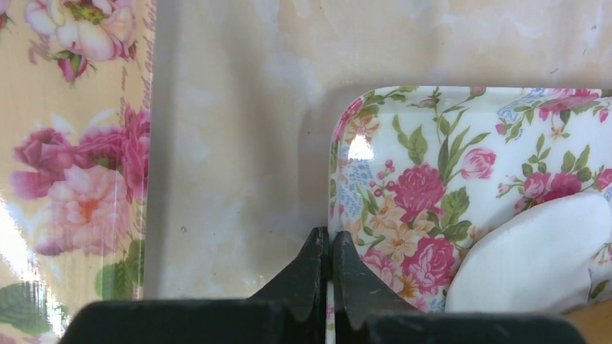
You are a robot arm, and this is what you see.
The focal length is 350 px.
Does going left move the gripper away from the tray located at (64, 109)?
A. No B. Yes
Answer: A.
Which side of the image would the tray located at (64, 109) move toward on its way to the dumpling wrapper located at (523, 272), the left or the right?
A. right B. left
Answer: A.
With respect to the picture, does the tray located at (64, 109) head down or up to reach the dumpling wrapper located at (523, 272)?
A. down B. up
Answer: A.
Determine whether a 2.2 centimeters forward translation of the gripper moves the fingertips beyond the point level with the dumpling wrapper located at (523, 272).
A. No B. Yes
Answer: B.
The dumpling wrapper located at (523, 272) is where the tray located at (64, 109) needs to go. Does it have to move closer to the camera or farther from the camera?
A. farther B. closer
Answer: A.
